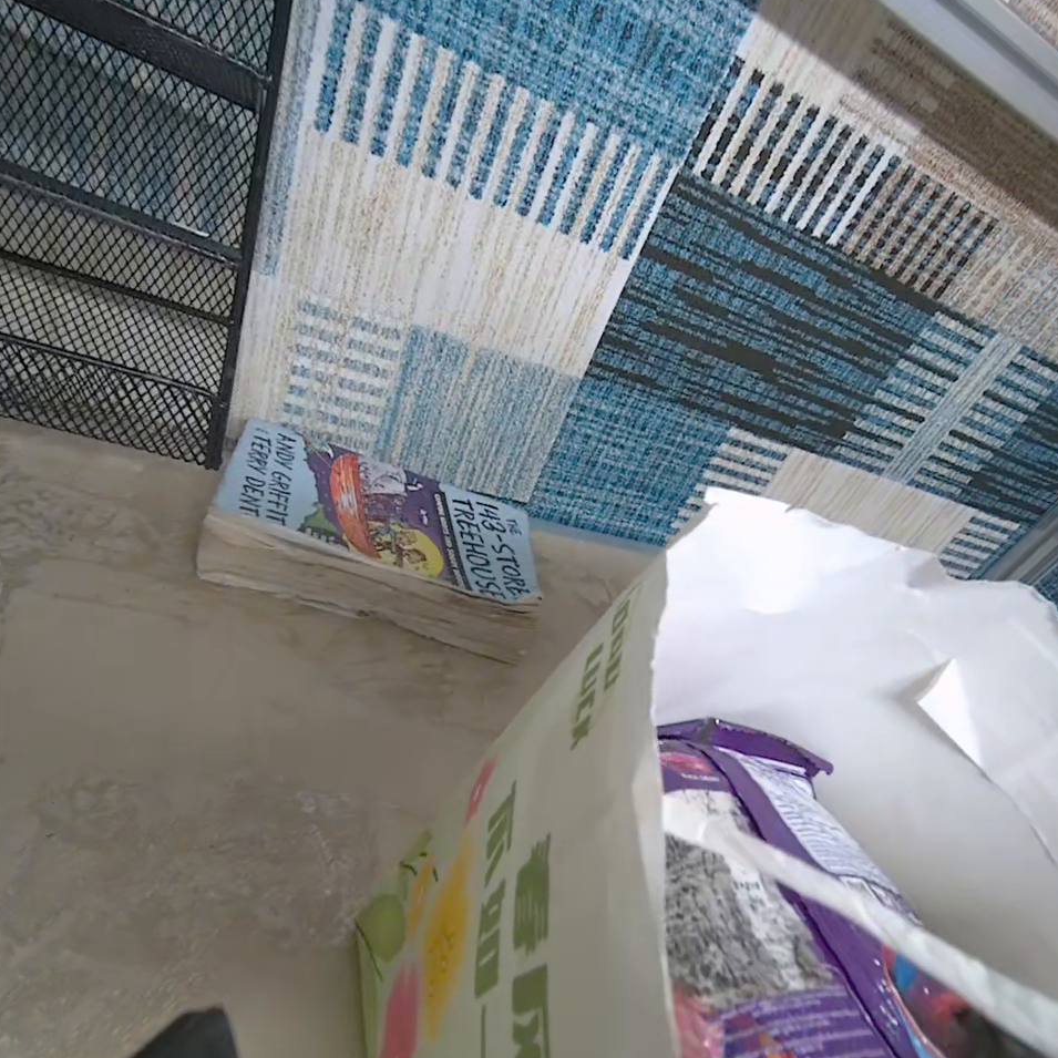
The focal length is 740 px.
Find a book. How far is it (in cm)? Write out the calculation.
Pixel: (331, 529)
Edges: (215, 495), (538, 583)
Apparent size = √((538 - 215)² + (583 - 495)²) = 335 px
True size ≈ 19.5 cm
Distance = focal length × true size / apparent size = 740 × 19.5 / 335 = 43.1 cm
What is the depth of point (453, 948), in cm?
17.8
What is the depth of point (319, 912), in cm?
33.4
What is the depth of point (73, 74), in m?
0.360
